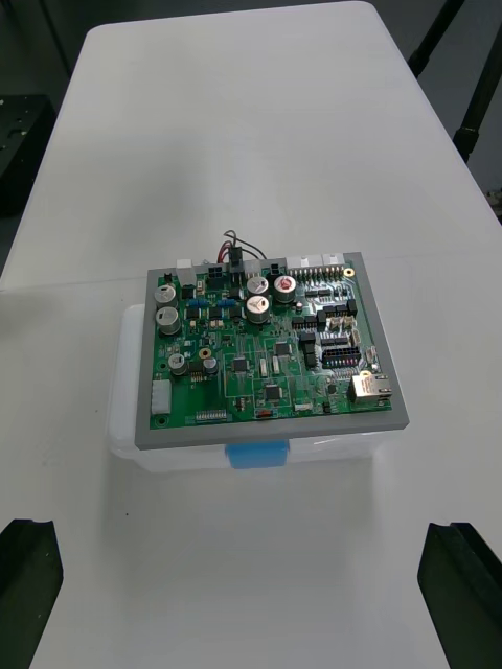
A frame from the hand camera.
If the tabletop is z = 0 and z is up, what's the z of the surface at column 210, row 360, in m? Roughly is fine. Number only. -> 0.15
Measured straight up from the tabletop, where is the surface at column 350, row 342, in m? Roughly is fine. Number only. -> 0.14
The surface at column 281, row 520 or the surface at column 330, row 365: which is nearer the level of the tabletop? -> surface at column 281, row 520
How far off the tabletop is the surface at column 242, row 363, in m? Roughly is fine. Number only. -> 0.15
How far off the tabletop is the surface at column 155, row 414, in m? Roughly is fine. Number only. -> 0.14
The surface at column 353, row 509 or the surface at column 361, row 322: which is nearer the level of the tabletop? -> surface at column 353, row 509
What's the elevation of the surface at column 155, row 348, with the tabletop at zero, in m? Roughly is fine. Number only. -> 0.15
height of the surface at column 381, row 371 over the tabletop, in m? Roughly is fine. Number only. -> 0.15
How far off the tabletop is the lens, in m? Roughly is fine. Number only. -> 0.42
